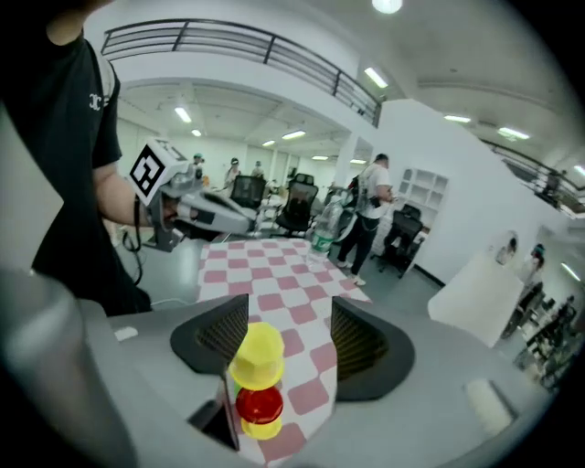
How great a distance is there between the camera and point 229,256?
1.870 feet

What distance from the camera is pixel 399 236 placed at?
1690 millimetres

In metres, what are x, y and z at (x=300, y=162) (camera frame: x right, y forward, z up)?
(0.409, 5.068, 2.648)

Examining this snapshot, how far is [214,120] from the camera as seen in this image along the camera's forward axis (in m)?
3.152

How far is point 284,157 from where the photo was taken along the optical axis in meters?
5.035

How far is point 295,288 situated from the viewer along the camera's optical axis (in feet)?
1.582

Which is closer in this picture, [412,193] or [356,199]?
[356,199]

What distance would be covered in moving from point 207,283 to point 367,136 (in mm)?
3723

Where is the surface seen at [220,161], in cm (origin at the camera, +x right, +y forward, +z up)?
(-277.8, 489.8, 276.8)

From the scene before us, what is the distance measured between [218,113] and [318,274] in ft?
14.536

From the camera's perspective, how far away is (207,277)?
0.436 meters

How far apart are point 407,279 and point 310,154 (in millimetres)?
4863

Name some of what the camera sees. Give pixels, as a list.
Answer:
- yellow cup [257,354]

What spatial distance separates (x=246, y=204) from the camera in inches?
71.77

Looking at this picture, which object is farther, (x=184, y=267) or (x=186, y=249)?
(x=186, y=249)

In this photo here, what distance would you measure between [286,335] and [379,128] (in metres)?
4.017

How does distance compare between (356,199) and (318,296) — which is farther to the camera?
(356,199)

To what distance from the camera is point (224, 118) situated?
3071 mm
